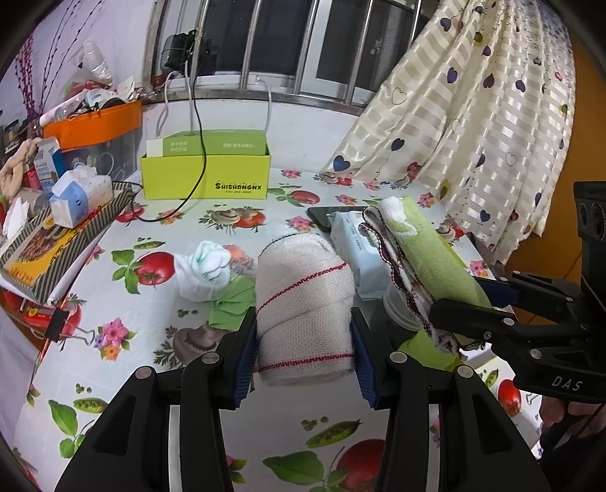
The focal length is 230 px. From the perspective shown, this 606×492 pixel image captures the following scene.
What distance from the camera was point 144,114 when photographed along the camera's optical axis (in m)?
0.445

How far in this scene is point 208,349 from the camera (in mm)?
212

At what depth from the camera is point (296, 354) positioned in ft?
0.292

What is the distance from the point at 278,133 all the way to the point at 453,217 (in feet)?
2.370

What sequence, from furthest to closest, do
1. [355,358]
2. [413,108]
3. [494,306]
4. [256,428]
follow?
1. [413,108]
2. [256,428]
3. [494,306]
4. [355,358]

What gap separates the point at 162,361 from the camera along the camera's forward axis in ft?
0.615

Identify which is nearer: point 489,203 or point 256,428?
point 256,428

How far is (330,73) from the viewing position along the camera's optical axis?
0.517 metres

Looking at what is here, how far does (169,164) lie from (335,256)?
0.414 meters

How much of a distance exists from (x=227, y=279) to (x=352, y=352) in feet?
0.595

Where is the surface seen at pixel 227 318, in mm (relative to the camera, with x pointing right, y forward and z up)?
(-82, 244, -71)

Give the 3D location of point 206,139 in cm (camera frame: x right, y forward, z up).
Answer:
(-17.6, 36.7, 21.2)

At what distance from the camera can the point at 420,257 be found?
11.7 cm

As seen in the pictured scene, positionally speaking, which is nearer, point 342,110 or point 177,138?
point 177,138

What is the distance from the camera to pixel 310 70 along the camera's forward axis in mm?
507

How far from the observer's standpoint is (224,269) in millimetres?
240

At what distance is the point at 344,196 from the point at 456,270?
482 millimetres

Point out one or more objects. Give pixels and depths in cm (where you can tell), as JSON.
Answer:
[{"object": "cluttered striped tray", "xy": [49, 246]}, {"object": "yellow-green box", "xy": [207, 179], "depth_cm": 41.7}, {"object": "small white-and-green sock ball", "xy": [204, 268], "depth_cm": 22.4}, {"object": "green towel", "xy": [432, 257], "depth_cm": 11.3}, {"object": "green cloth", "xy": [235, 306], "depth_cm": 25.4}, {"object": "curtain", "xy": [473, 133], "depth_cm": 49.7}]
